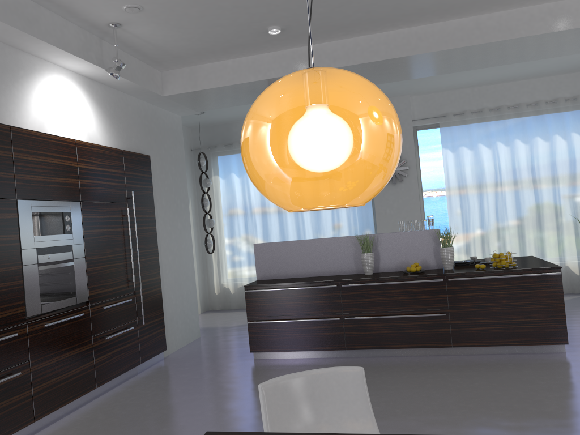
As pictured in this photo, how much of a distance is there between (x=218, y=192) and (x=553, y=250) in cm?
581

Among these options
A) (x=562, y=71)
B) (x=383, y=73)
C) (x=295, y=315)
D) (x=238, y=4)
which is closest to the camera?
(x=238, y=4)

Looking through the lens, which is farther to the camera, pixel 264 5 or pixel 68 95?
pixel 68 95

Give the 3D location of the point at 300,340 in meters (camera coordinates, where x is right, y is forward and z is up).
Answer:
(0.12, 5.55, -1.36)

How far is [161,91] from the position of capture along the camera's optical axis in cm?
613

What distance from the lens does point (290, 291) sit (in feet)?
18.3

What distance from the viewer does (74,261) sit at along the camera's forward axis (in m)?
4.66

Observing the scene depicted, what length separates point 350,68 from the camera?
5.69 m

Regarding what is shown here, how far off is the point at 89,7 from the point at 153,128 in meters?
2.27

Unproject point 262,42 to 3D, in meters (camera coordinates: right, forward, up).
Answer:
(-0.30, 5.46, 1.91)

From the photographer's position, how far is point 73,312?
4.58m

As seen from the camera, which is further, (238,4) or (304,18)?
(304,18)

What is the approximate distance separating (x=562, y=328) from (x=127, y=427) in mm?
4099

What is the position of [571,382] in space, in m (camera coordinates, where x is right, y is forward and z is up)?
(2.32, 4.14, -1.36)

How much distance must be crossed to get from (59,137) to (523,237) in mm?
6963

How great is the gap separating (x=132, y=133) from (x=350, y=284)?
3097 mm

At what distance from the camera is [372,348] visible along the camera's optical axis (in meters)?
5.36

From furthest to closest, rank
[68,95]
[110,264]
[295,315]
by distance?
[295,315]
[110,264]
[68,95]

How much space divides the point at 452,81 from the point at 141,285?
5.59m

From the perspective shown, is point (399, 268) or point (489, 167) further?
point (489, 167)

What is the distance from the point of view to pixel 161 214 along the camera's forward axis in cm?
646

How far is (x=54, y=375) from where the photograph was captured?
14.1ft

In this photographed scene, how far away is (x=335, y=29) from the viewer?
529cm
